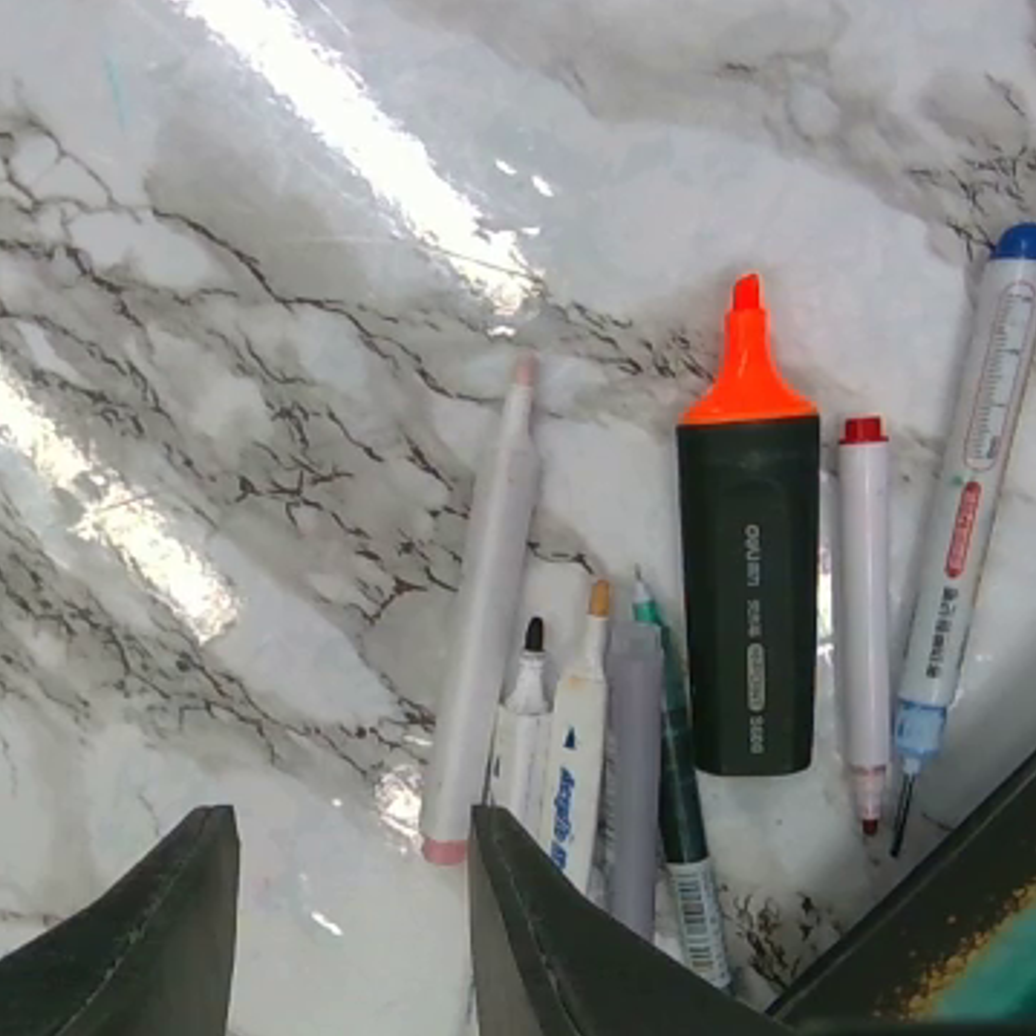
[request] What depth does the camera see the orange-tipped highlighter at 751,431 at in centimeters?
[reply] approx. 21.8 cm
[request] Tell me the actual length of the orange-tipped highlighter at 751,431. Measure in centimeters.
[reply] approx. 9.9 cm
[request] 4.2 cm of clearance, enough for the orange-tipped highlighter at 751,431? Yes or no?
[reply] yes
